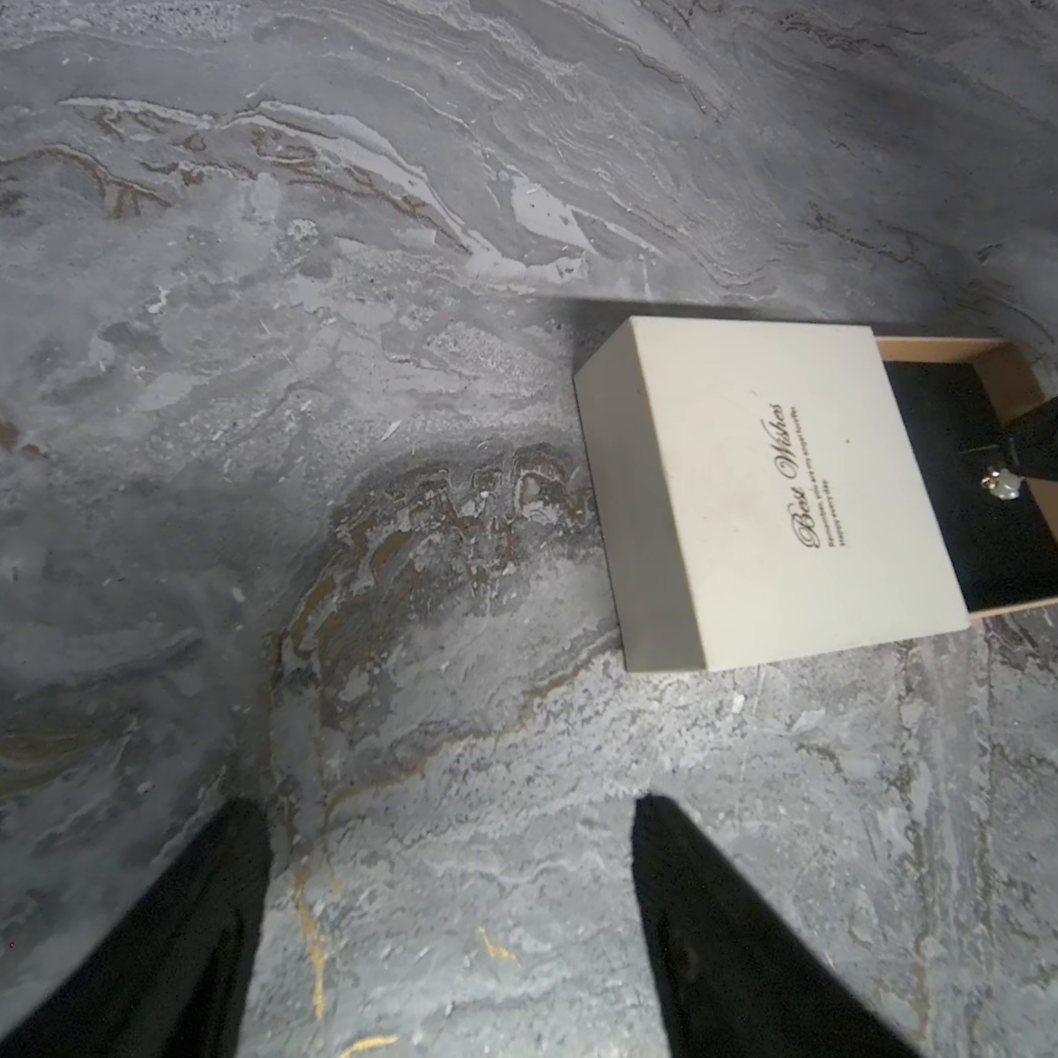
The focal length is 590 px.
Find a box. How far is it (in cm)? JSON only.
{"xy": [780, 545], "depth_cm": 15.9}
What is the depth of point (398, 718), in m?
0.154
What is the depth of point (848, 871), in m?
0.177
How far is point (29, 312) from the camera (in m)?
0.157
